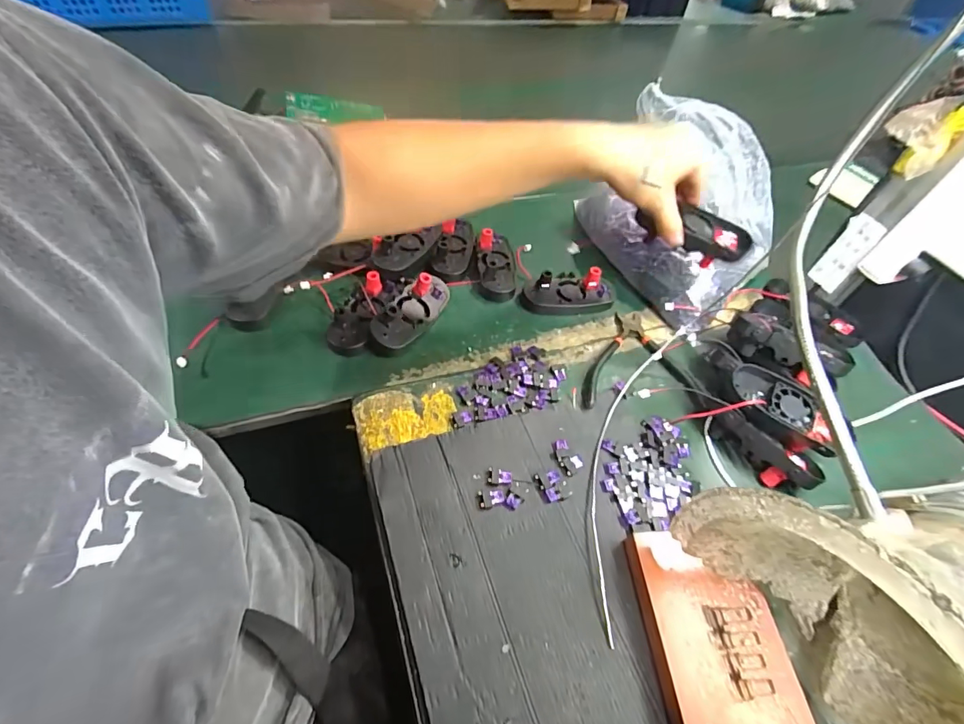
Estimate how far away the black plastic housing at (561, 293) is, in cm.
54.0
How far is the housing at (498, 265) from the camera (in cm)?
56.1
